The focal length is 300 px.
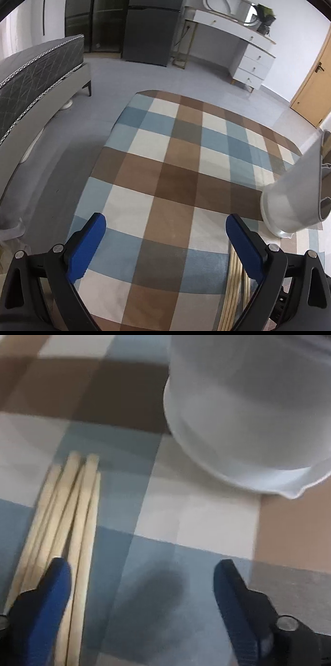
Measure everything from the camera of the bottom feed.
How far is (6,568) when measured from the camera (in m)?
0.149

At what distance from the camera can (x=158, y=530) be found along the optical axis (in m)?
0.156

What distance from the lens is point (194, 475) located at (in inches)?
6.63

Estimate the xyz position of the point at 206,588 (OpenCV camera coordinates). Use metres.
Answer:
(0.021, 0.044, 0.144)

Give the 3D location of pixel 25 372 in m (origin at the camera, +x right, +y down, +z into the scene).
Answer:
(-0.115, -0.106, 0.209)

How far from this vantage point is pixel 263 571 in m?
0.147

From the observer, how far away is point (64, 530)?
0.508ft

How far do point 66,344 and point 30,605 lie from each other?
0.726 ft

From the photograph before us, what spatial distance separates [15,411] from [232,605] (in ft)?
0.636

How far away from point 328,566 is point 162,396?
0.150 metres

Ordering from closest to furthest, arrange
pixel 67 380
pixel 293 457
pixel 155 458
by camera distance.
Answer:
pixel 293 457
pixel 155 458
pixel 67 380

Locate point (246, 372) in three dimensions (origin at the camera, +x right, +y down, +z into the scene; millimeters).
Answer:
(26, -40, 85)

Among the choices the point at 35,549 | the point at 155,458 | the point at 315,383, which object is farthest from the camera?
the point at 155,458

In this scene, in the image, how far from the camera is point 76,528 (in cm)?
15.4

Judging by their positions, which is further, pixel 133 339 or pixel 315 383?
pixel 133 339

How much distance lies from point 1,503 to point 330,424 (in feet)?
0.592

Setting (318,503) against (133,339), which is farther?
(133,339)

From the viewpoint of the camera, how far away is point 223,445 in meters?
0.131

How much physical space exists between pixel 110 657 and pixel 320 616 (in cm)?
11.1

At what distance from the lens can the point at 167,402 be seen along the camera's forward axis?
166 mm

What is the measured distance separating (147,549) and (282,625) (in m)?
0.087

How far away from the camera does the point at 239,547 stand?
0.152 meters
